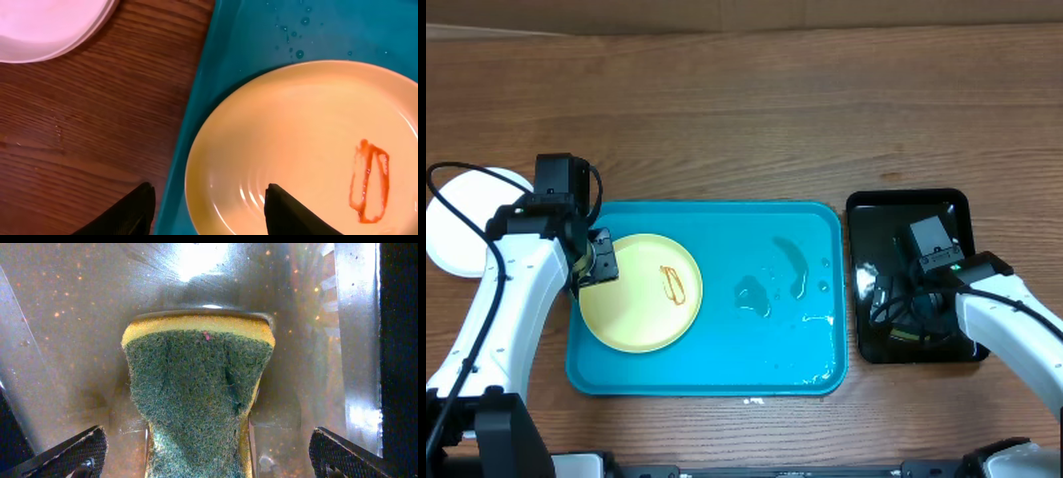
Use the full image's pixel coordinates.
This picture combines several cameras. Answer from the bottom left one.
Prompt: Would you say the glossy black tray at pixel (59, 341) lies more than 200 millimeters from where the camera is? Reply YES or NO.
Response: NO

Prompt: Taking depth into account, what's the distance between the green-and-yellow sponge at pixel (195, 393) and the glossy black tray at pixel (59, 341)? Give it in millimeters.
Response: 64 millimeters

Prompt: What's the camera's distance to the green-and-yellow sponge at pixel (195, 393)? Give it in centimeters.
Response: 8.4 centimeters

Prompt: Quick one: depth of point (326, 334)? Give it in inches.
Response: 3.7 inches

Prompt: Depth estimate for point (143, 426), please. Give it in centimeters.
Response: 10.4 centimeters

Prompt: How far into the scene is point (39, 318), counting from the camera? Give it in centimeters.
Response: 8.9 centimeters

